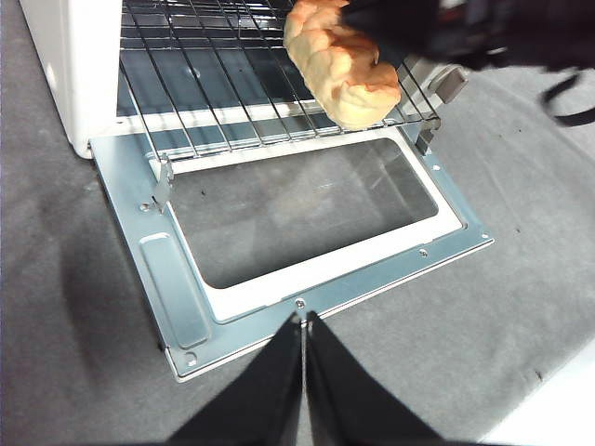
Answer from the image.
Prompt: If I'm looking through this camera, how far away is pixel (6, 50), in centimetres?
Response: 32.9 cm.

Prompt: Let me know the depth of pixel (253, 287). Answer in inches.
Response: 10.1 in.

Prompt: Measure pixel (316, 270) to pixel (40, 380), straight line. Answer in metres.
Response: 0.169 m.

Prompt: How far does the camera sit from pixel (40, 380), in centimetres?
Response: 23.1 cm.

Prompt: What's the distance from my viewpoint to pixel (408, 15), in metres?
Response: 0.261 m.

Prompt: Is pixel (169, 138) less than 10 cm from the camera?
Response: No.

